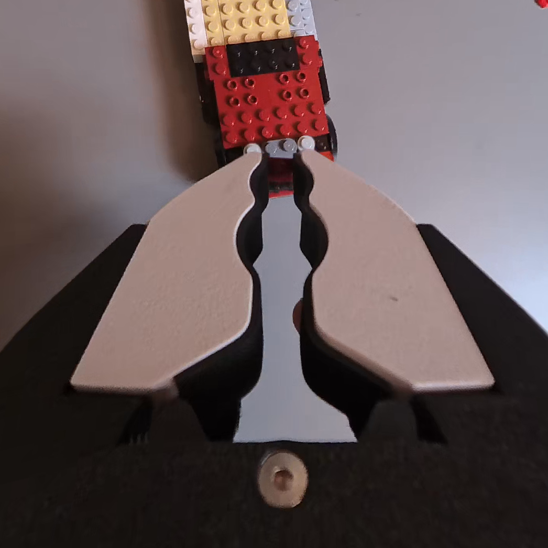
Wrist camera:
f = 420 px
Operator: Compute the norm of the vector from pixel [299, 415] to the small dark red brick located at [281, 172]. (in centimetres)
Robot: About 11.6cm
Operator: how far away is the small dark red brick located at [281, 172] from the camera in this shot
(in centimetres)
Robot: About 18.3cm
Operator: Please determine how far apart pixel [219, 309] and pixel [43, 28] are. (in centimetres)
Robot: About 20.4cm
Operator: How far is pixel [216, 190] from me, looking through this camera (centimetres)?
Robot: About 10.5cm
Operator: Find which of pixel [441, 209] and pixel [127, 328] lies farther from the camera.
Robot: Pixel [441, 209]
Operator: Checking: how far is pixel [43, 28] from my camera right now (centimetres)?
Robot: About 19.4cm
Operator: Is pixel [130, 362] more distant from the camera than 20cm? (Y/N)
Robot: N
